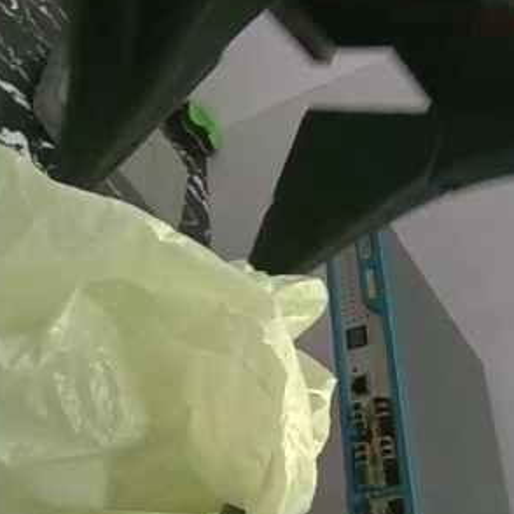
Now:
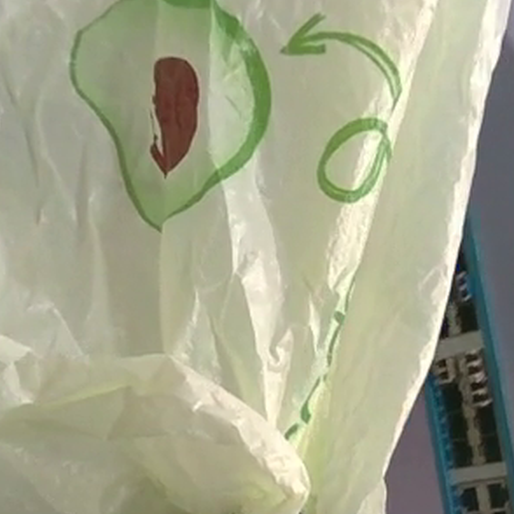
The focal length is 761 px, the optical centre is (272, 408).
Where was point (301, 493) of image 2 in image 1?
moved
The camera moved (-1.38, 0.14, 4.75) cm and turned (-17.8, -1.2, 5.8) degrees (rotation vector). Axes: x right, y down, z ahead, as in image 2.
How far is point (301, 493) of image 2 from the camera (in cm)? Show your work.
Match in image 1: it moved, so can't triangulate
Depth by eye: about 11.1 cm
